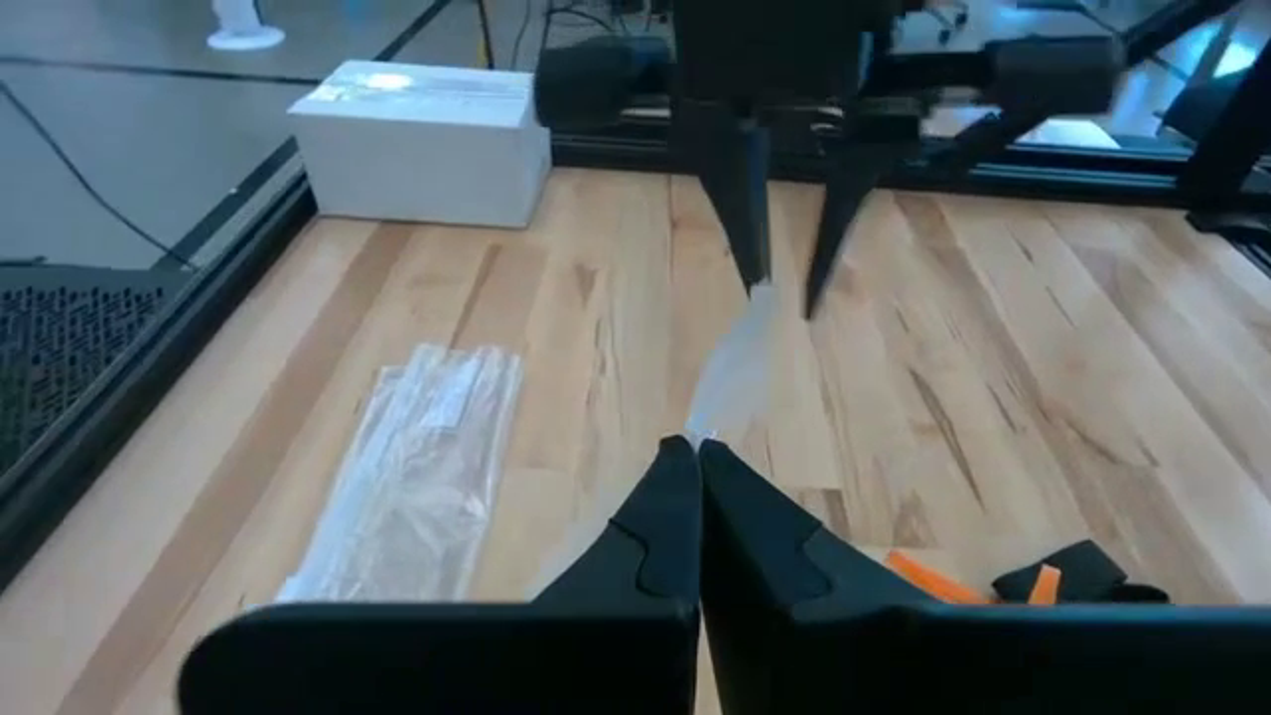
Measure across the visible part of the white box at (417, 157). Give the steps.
Physical size: about 11.8 cm
Opposite edges: (414, 219), (423, 66)
Apparent size = sqrt((423 - 414)^2 + (219 - 66)^2) = 153 px
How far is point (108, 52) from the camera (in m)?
2.717
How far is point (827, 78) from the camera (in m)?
0.194
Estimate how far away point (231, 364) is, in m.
0.364
